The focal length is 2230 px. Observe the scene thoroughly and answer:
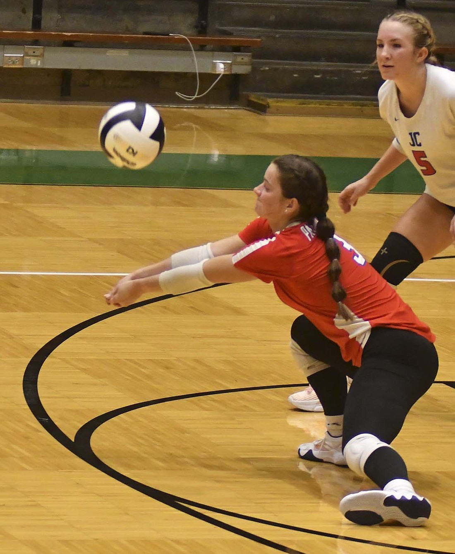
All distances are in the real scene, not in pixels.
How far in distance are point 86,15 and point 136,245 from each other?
9.80 m

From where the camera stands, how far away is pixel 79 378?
7867 mm

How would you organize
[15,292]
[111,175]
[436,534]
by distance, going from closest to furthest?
[436,534] → [15,292] → [111,175]

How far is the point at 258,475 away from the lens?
21.4 ft

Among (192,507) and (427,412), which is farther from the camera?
(427,412)

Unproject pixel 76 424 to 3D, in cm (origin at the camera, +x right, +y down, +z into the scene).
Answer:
(-48, 47, 706)

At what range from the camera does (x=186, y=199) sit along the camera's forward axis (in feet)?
44.7

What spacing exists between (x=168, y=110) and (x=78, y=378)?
12376mm

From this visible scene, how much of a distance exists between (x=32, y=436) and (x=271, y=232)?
0.97m

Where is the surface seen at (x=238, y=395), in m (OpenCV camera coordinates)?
(0.04, 0.41, 7.76)

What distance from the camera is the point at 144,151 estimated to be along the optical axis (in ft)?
24.3

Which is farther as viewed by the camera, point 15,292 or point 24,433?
point 15,292

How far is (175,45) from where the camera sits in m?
21.0

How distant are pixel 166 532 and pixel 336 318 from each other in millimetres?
996

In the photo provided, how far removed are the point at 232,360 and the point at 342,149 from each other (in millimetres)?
9060

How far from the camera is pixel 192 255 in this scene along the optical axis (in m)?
6.84

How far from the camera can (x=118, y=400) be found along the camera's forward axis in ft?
24.6

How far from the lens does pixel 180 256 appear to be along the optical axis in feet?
22.4

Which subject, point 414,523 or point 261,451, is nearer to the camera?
point 414,523

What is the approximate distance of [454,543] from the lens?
5.66 metres

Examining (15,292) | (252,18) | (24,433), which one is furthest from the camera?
(252,18)

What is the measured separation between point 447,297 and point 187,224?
247 cm

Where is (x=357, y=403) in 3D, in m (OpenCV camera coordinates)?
(0.36, 0.35, 6.12)
